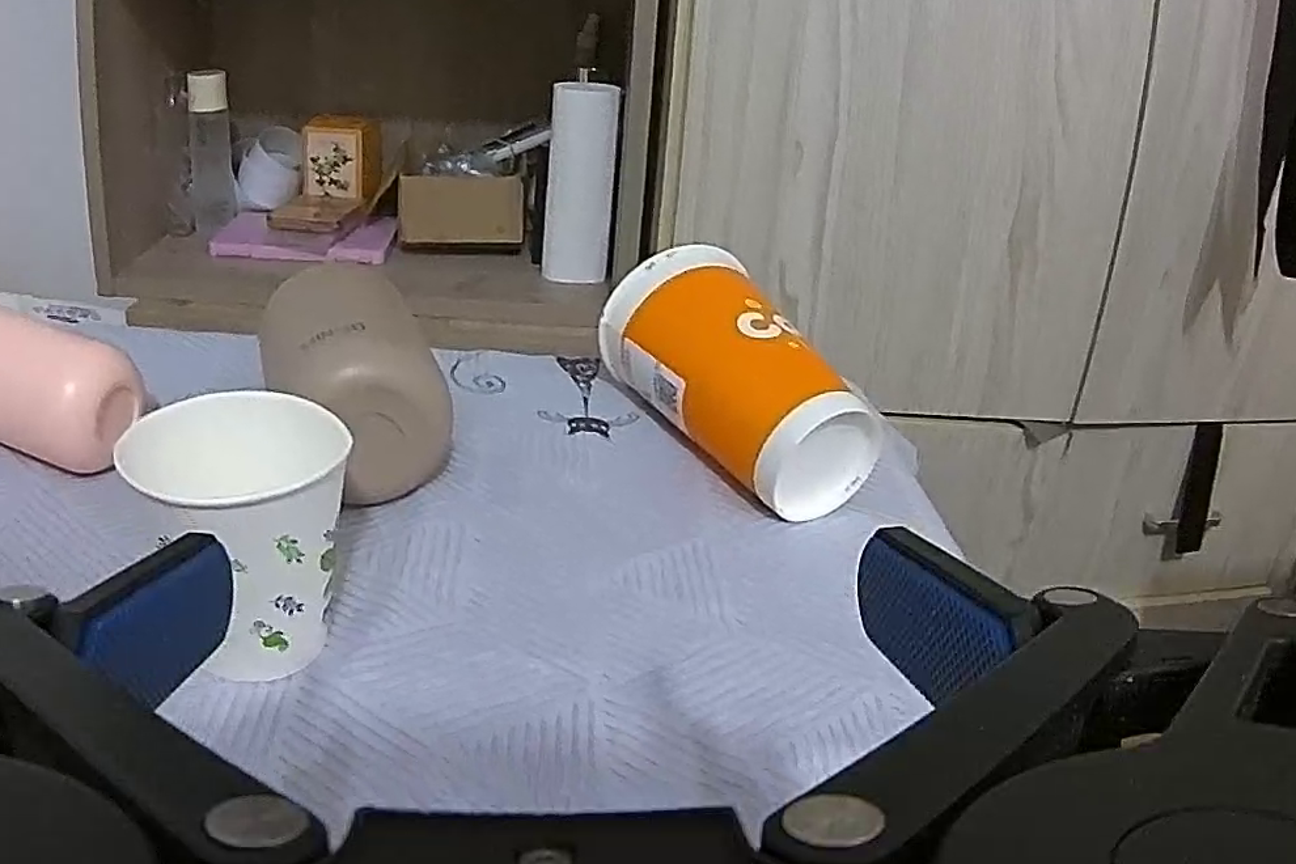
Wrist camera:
If the image were flipped vertically, which would be further left, the pink cup seen at 12,378 or the taupe cup seen at 339,337?
Answer: the pink cup
Looking at this photo, which side of the pink cup seen at 12,378 holds the orange paper cup seen at 687,330, left or right?
Answer: right
If I want to set a napkin beside the taupe cup seen at 339,337 on the side facing the orange paper cup seen at 687,330, which side of the taupe cup seen at 339,337 is that in the image, right or left?
Answer: right
